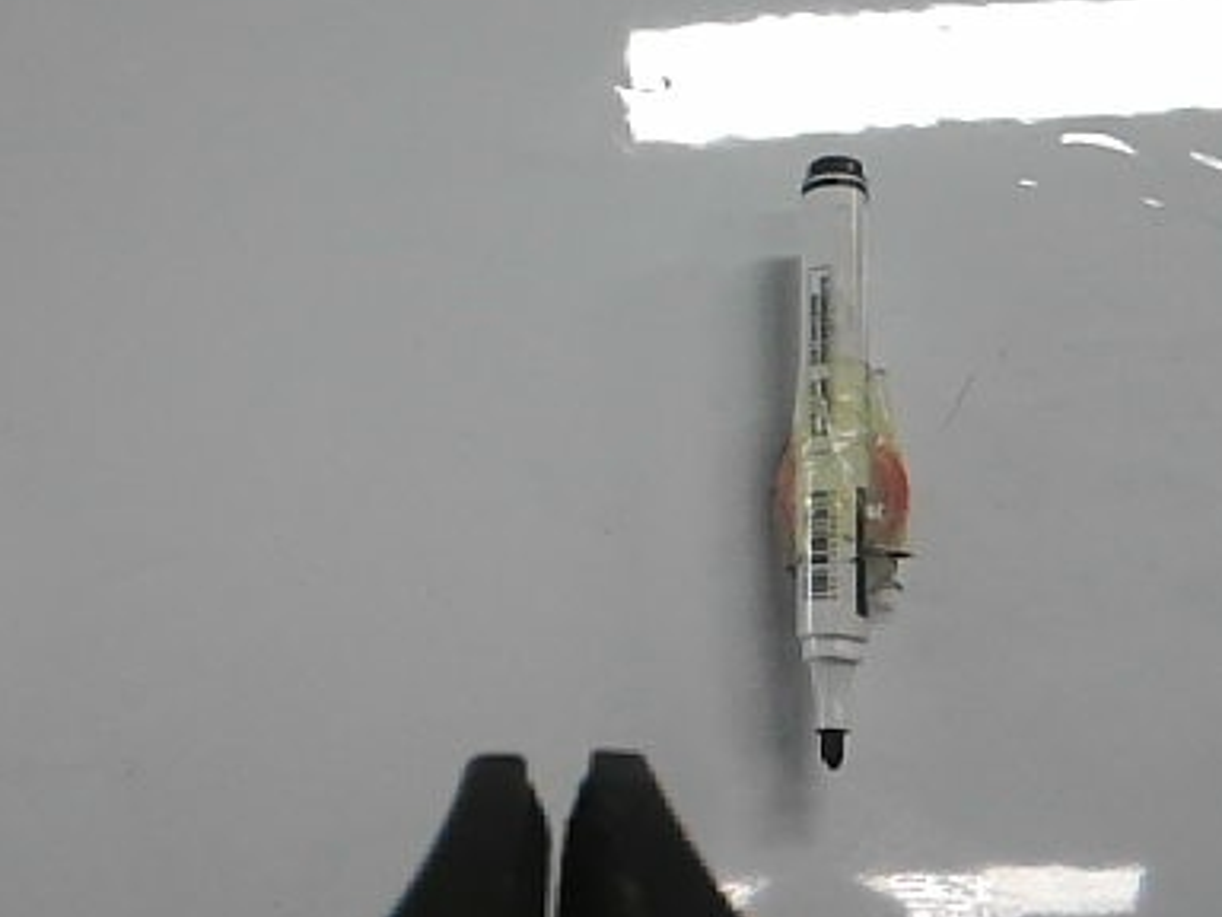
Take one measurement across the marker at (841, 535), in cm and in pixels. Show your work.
Physical size ≈ 13.5 cm
Endpoints: (841, 157), (841, 759)
Apparent size = 759 − 157 = 602 px
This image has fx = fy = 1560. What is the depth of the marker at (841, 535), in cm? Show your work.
Depth = focal length × physical size / apparent size = 1560 × 13.5 / 602 = 35.0 cm
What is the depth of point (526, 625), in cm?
34.3
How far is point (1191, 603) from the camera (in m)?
0.35
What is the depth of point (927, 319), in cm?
37.3
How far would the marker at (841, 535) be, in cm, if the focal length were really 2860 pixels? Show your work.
Depth = focal length × physical size / apparent size = 2860 × 13.5 / 602 = 64.1 cm
